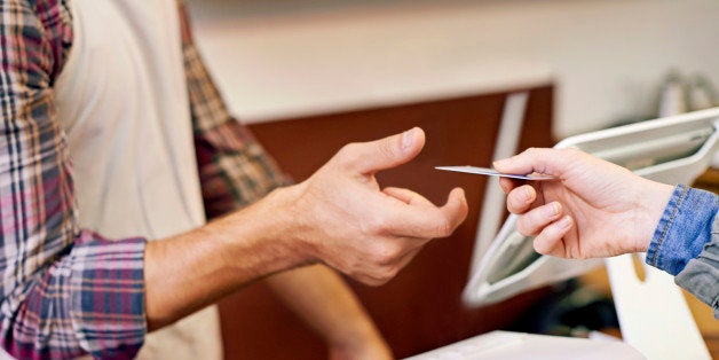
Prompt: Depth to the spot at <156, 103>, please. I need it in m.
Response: About 1.250 m from the camera.

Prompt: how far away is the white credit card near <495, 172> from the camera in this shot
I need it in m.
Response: Roughly 0.870 m.

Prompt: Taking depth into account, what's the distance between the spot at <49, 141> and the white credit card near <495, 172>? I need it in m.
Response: Looks like 0.384 m.

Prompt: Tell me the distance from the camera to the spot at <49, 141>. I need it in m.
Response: Maybe 1.034 m.

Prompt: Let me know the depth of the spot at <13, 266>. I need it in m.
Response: I'd estimate 1.015 m.

